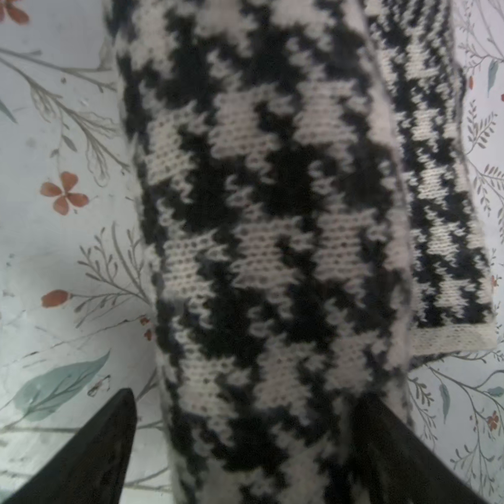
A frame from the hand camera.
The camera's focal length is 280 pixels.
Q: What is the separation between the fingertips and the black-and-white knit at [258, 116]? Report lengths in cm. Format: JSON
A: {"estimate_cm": 8.5}
